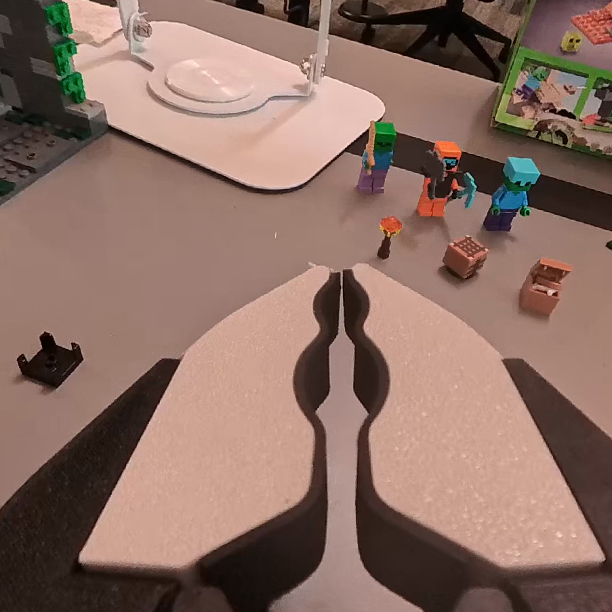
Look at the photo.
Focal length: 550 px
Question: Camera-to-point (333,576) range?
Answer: 17.9 cm

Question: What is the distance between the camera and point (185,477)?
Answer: 7.5 cm

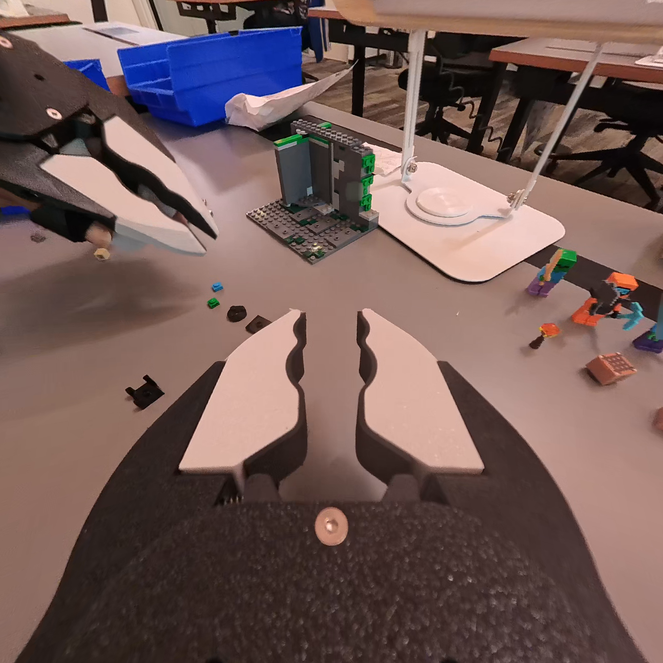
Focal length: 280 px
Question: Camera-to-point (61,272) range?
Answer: 28.2 cm

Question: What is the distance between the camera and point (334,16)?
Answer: 158.1 cm

